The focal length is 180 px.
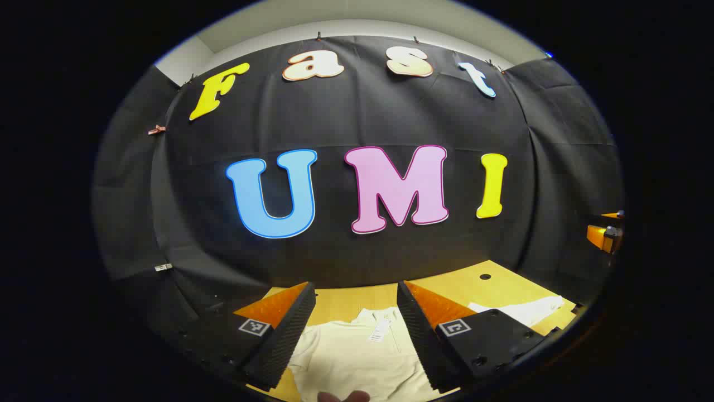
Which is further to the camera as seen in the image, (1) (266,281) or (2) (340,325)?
(1) (266,281)

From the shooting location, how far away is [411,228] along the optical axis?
1.973ft

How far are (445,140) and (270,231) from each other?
2.365 ft

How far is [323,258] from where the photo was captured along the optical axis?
0.620 metres

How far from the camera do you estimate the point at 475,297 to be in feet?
1.462

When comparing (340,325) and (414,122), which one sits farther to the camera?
(414,122)

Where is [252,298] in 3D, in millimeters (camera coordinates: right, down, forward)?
(-497, 512, 645)

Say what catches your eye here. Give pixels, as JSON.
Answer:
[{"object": "wooden table", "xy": [502, 284]}, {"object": "cream garment", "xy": [357, 357]}]

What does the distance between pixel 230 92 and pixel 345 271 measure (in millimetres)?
975

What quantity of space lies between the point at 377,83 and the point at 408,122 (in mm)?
209

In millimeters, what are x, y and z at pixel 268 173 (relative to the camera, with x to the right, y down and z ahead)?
(-289, -119, 533)

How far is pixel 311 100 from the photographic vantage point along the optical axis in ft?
1.645

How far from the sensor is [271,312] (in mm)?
81

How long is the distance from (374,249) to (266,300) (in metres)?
0.550

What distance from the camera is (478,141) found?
545 mm

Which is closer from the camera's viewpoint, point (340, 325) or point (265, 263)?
point (340, 325)

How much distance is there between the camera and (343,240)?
60.6 centimetres

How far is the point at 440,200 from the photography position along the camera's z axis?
0.574 m
